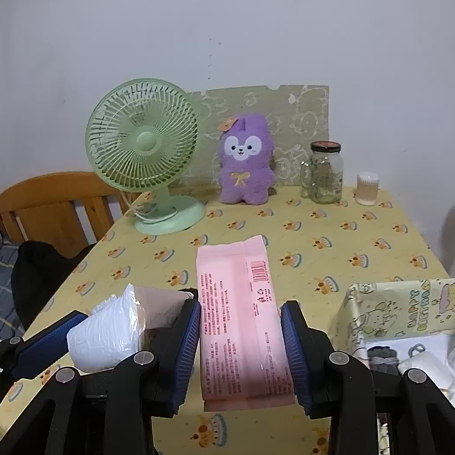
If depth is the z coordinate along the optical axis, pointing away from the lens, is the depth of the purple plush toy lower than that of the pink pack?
no
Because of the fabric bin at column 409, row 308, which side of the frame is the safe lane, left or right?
left
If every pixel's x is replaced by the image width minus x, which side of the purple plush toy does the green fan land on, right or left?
right
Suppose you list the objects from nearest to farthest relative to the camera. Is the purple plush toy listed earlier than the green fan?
no
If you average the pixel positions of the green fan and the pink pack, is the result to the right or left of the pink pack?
left
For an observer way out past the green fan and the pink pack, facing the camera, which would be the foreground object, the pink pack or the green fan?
the green fan
